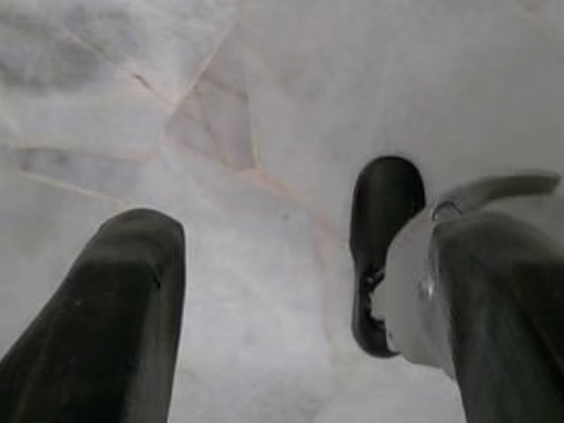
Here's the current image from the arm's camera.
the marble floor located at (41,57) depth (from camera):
26.4 inches
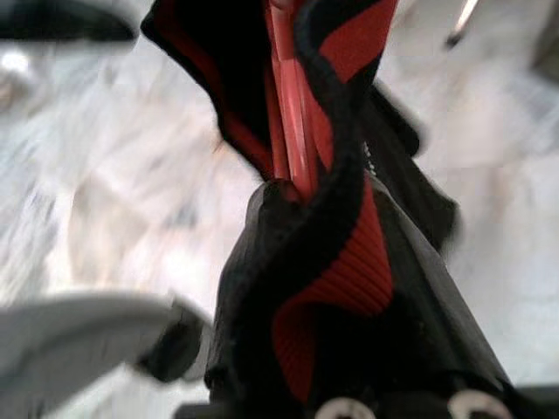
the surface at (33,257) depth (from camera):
44.1 inches
